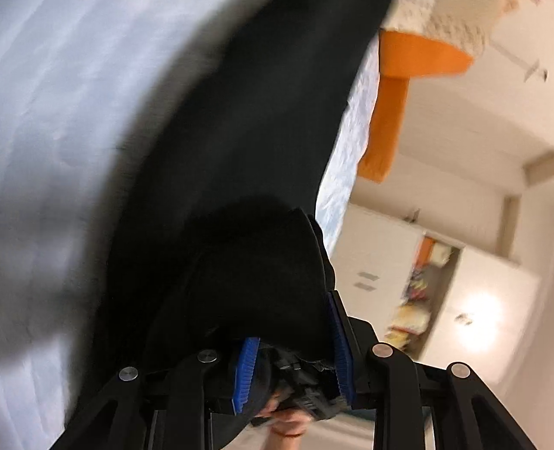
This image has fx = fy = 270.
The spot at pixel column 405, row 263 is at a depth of 1.78 metres.
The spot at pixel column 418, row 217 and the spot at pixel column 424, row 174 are 0.44 metres apart.
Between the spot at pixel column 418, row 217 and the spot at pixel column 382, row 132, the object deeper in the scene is the spot at pixel column 418, row 217.
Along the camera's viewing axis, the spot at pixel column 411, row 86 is 1.37 metres out.
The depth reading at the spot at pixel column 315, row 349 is 0.10 metres.
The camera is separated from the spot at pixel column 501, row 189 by 1.92 metres.
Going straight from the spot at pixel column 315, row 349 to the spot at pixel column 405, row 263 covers 1.93 metres.
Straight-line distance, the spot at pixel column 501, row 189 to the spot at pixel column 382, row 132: 2.10 metres.
